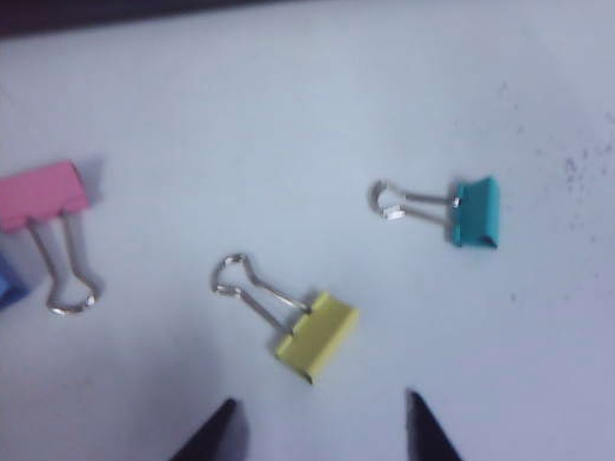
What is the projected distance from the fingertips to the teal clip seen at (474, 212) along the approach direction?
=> about 4.3in
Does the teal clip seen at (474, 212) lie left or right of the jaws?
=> right
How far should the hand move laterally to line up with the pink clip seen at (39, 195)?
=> 3.9in left
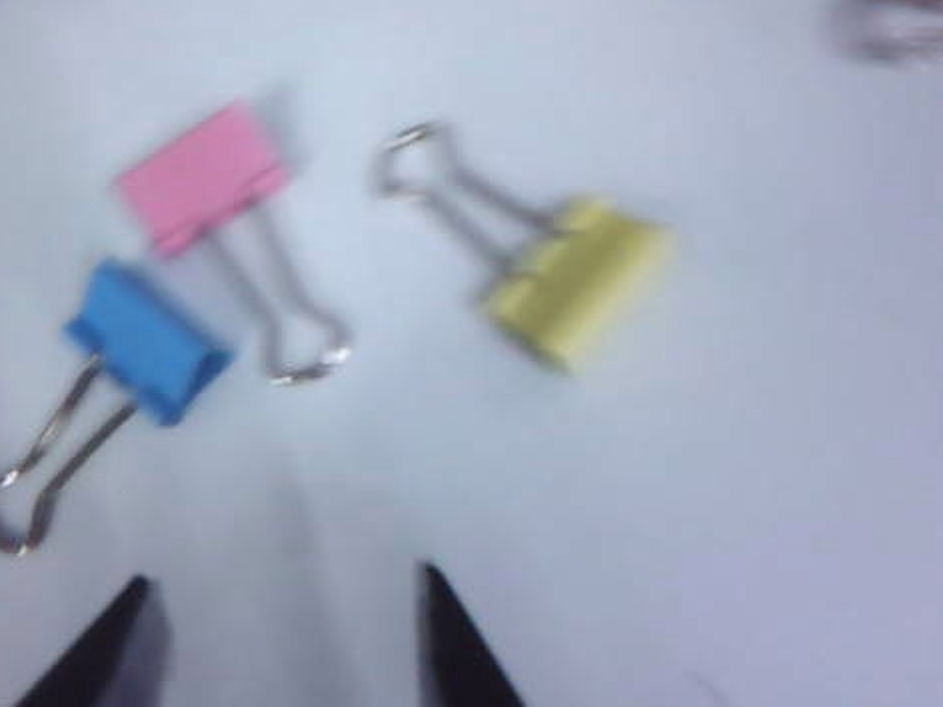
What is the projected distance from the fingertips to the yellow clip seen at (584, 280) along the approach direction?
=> about 2.2in
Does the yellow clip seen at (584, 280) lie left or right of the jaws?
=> right
